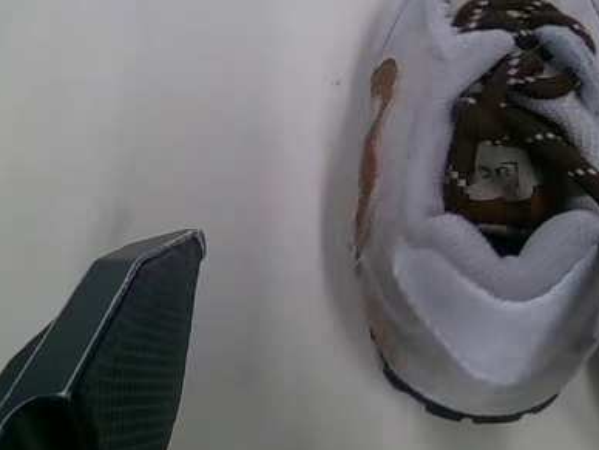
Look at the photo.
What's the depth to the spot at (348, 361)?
Approx. 5.9 inches

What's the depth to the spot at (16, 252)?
Approx. 6.7 inches

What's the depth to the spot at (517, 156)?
Approx. 4.7 inches

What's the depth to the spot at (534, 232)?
Approx. 4.3 inches

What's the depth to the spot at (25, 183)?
Approx. 7.2 inches

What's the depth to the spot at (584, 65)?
Approx. 4.8 inches

